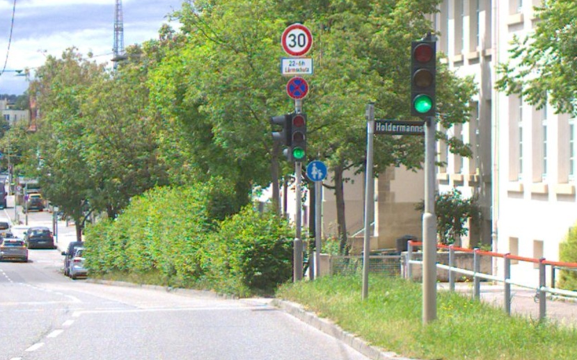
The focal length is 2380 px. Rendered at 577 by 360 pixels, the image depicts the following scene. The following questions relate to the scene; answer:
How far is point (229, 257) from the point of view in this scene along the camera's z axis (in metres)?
53.7

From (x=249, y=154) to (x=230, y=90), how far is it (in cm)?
615

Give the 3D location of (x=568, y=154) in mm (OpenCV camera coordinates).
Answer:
(6514, -587, 56103)

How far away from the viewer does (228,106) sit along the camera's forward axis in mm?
49661

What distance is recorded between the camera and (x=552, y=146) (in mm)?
56319

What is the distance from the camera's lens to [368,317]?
102 feet

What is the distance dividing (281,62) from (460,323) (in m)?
20.6

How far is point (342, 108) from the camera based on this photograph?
47.8 meters

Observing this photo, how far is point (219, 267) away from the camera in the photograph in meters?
56.1

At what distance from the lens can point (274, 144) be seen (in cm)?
4800

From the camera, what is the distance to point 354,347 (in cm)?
2910

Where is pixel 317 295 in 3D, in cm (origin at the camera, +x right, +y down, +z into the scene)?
(46, 186, 3841)

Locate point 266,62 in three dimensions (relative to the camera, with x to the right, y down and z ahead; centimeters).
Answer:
(-44, -232, 4733)

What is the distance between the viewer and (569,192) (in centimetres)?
5456
